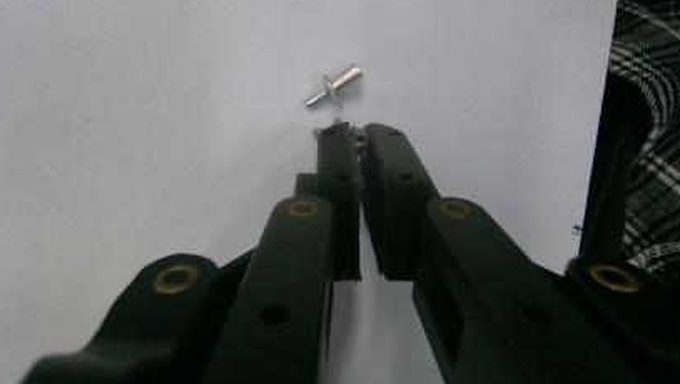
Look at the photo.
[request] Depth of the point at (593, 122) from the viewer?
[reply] 0.126 m
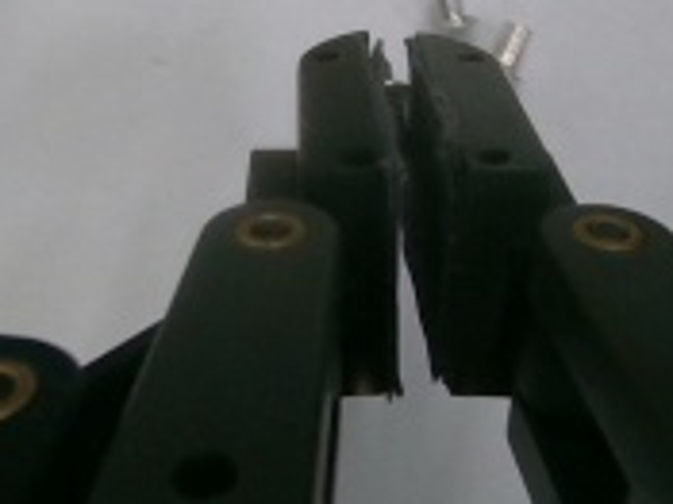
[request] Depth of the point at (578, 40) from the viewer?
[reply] 0.166 m
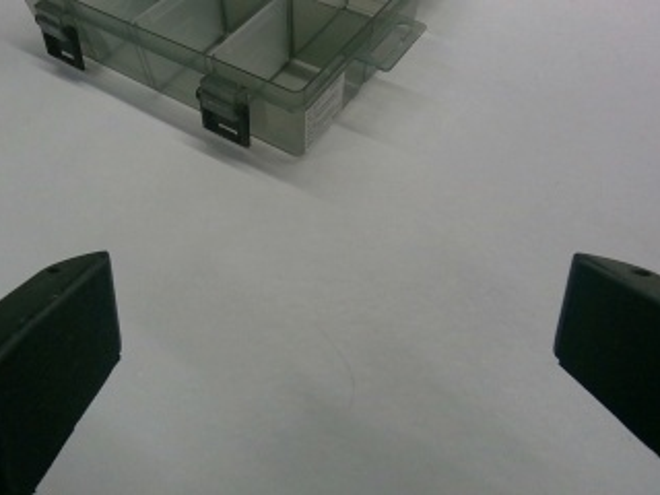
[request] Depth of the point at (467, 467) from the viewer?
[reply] 0.157 m
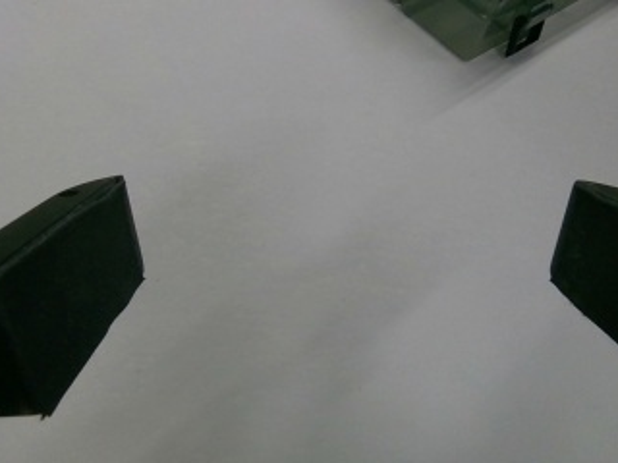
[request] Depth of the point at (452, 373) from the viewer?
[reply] 0.167 m
